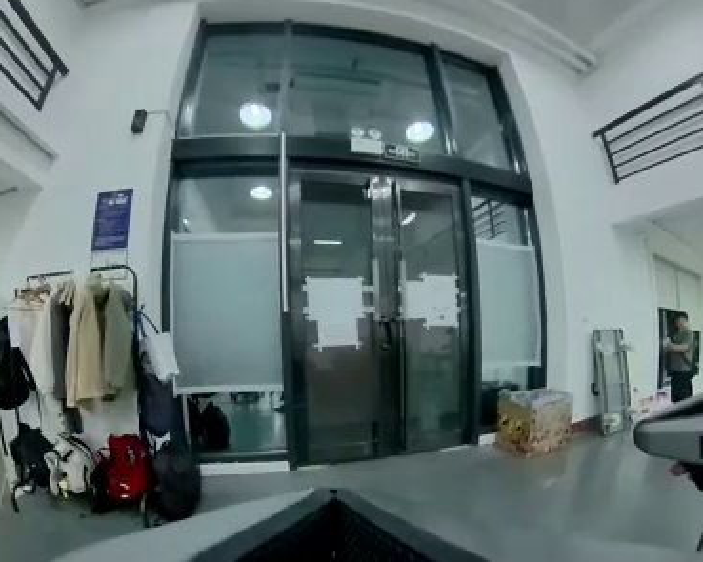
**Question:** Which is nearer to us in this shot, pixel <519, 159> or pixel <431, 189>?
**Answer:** pixel <431, 189>

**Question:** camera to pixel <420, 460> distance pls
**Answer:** 2.07 meters

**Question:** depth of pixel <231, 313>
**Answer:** 2.13 meters

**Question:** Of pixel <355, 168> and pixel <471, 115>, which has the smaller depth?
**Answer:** pixel <355, 168>

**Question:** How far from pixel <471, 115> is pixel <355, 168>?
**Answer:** 1.83 meters

